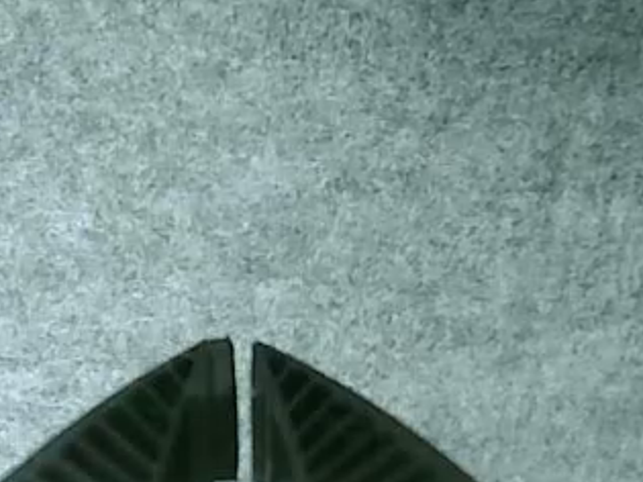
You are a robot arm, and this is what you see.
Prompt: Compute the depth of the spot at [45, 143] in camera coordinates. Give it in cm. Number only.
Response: 21.6

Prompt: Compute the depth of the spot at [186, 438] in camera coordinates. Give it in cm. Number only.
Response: 11.3

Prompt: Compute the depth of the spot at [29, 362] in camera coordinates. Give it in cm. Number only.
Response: 23.1

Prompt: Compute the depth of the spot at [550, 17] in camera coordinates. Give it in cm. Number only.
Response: 20.1

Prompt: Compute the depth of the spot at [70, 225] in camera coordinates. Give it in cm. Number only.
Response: 22.1

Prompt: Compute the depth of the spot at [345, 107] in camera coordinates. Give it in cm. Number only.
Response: 20.9

